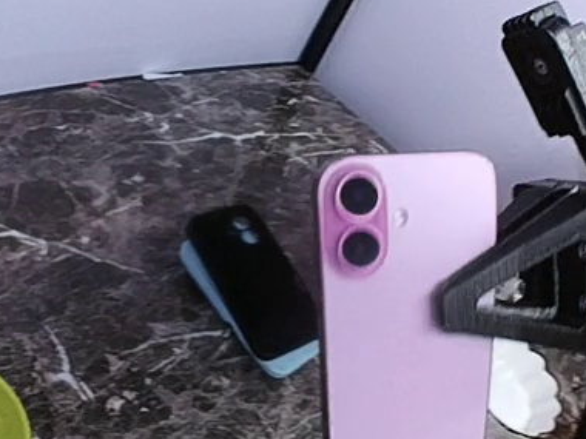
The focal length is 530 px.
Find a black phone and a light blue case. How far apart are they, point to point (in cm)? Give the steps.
Black phone: at (233, 256), depth: about 47.5 cm
Light blue case: at (287, 364), depth: about 43.8 cm
Offset in the image plane: about 10.2 cm
Depth offset = 47.5 - 43.8 = 3.7 cm
Total distance = sqrt(offset in the image plane^2 + depth offset^2) = sqrt(10.2^2 + 3.7^2) = 10.9 cm
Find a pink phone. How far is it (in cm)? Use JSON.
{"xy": [404, 221], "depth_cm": 17.8}
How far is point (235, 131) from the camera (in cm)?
68.1
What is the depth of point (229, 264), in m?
0.467
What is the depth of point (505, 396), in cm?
52.4
